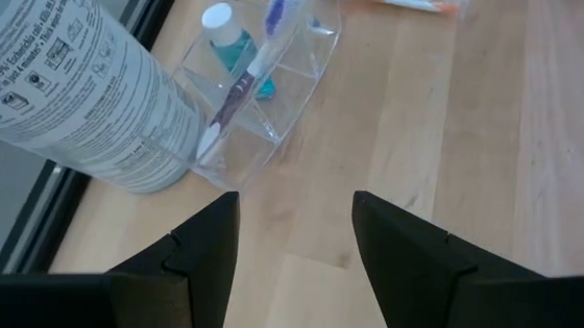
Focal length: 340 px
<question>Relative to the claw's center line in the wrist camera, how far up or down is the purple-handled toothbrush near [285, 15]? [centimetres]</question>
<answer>up by 5.8 cm</answer>
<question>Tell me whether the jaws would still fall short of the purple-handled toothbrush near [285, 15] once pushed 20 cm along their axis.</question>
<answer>no</answer>
